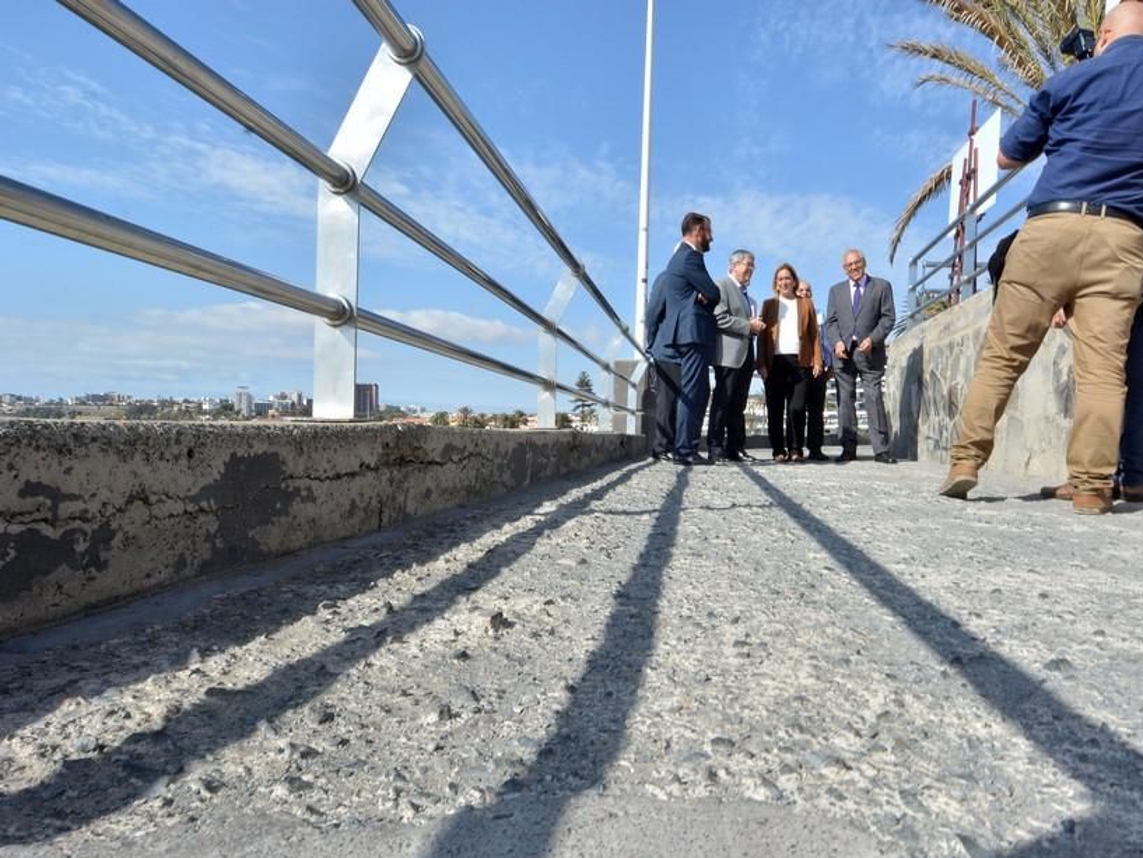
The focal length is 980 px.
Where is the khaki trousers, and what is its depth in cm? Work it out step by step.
Pixel: (1096, 329)
Endpoints: (1070, 480), (1090, 214)
Size in the image = sqrt((1090 - 1070)**2 + (480 - 214)**2) = 267 px
Physical size ~ 95.4 cm
Depth = focal length * physical size / size in the image = 980 * 95.4 / 267 = 350.2 cm
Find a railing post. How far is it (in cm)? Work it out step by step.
Pixel: (346, 231)
Endpoints: (321, 416), (382, 46)
Size in the image = sqrt((382 - 321)**2 + (416 - 46)**2) = 375 px
Physical size ~ 97.5 cm
Depth = focal length * physical size / size in the image = 980 * 97.5 / 375 = 254.8 cm
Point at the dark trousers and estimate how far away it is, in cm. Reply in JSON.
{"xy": [1138, 408], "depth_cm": 376.7}
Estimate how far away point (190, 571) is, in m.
2.069
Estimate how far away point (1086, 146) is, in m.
3.471
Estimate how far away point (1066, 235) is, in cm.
349.1
